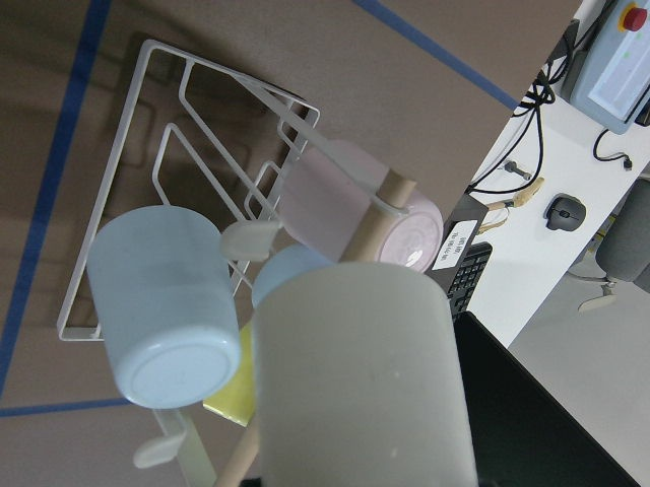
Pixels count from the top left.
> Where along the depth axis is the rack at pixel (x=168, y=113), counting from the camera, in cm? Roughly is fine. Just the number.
31
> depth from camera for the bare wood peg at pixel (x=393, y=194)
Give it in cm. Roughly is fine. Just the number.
20
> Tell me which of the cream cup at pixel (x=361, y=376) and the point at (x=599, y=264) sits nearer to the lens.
cream cup at pixel (x=361, y=376)
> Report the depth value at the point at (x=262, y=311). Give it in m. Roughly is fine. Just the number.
0.15
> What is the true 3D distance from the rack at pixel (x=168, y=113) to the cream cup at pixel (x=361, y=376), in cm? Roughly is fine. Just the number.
25
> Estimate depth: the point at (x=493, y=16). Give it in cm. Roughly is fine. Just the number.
41
